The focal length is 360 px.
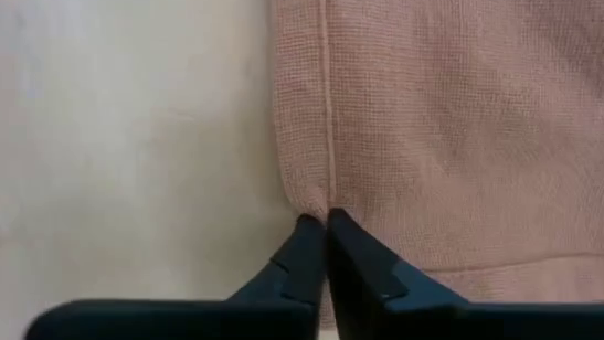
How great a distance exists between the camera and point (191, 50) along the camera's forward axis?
0.090 m

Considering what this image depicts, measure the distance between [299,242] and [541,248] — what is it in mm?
102

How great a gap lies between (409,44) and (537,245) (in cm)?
8.7

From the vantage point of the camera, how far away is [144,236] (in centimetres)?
9.1

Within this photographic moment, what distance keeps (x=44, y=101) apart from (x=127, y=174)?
0.025 m

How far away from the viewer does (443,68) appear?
0.111 meters

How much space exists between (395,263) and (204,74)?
6.4cm

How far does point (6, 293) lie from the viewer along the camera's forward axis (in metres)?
0.086

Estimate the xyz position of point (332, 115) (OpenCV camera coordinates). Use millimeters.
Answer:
(9, -16, 104)

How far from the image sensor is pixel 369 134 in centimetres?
10.7

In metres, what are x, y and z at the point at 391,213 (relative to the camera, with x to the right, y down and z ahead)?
(0.028, 0.014, 0.114)

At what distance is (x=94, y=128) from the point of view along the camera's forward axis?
8.5cm

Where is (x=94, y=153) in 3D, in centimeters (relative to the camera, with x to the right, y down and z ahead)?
(-5.1, -0.4, 8.6)

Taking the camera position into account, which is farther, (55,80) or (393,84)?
(393,84)

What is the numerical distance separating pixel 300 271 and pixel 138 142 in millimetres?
53

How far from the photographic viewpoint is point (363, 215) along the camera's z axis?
0.370 ft

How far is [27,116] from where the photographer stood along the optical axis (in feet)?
0.269

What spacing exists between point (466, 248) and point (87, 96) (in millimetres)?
123

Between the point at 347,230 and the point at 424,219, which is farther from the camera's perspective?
the point at 424,219

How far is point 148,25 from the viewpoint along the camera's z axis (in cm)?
8.7
